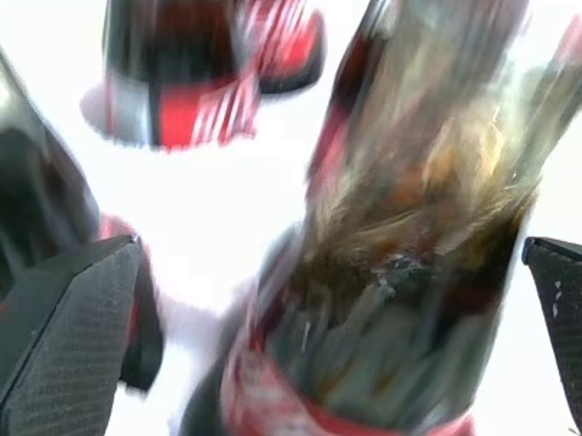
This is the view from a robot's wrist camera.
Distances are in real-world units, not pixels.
Distance between the spot at pixel x=432, y=412 and the spot at pixel x=306, y=397 please
Answer in a sentence.
It comes to 2.3 cm.
The spot at pixel x=12, y=299 is how far from the camera? Tell me briefly.
7.3 cm from the camera.
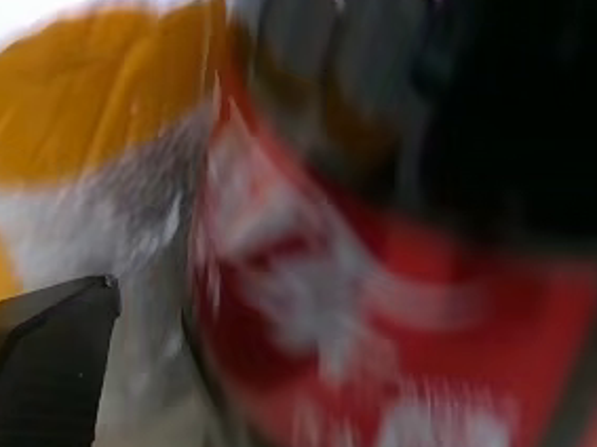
Distance between the spot at pixel x=171, y=47 and the spot at pixel x=133, y=173 please
Answer in a sentence.
It comes to 1.6 cm.
The spot at pixel x=133, y=173 is how far from the camera? Tell me briefly.
8.7 cm from the camera.
